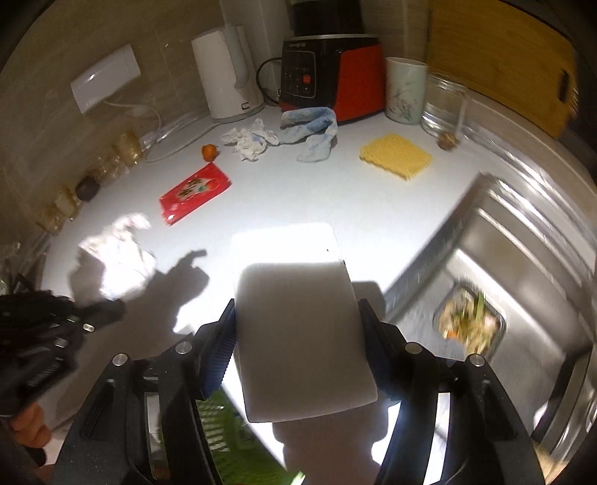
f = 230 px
Estimate the camera's range to the spot at (376, 306).
A: 20.2 centimetres
B: 34.7 centimetres
C: 59.7 centimetres
D: 11.7 centimetres
A: 20.2 centimetres
Tell me the distance from the viewpoint to the spot at (366, 182).
A: 58.9 centimetres
B: 29.9 centimetres
B: 29.9 centimetres
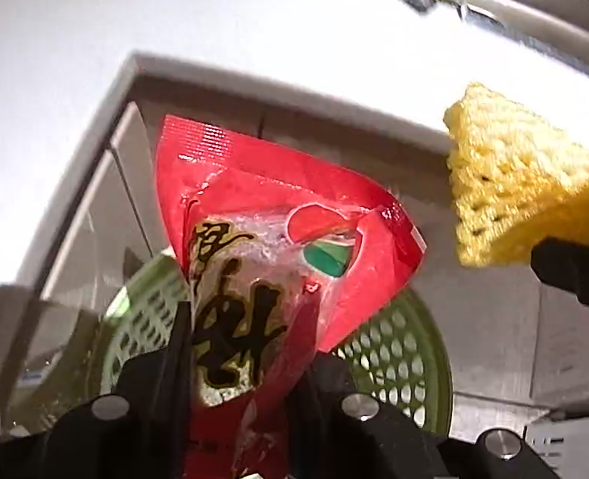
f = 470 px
Estimate the camera's range to the spot at (43, 311).
A: 21.5 centimetres
B: 40.8 centimetres
C: 77.3 centimetres
D: 146.4 centimetres
A: 21.5 centimetres
Tell me the distance from the viewpoint to the spot at (565, 70).
A: 13.7 centimetres
B: 26.0 centimetres
B: 26.0 centimetres
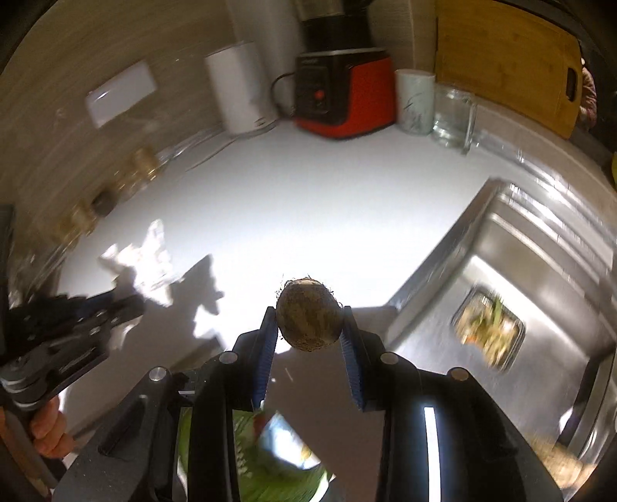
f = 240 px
Estimate the camera's range to the spot at (392, 250).
A: 26.4 centimetres
B: 17.1 centimetres
A: 26.4 centimetres
Tell me the distance from the viewpoint to the spot at (183, 329).
A: 12.6 centimetres
B: 24.5 centimetres
B: 24.5 centimetres
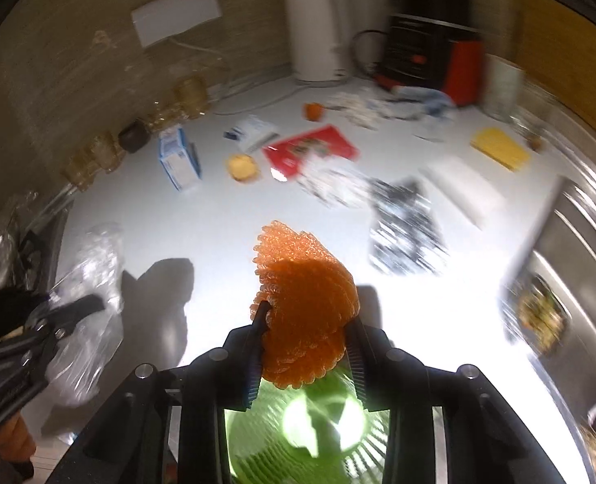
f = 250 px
Estimate the camera's range to the spot at (245, 384).
A: 63.7 centimetres
B: 14.5 centimetres
C: 6.9 centimetres
D: 30.4 centimetres
C: 6.9 centimetres
Tell me the distance from the viewpoint to the spot at (254, 68).
A: 26.0 centimetres
B: 54.5 centimetres
B: 54.5 centimetres
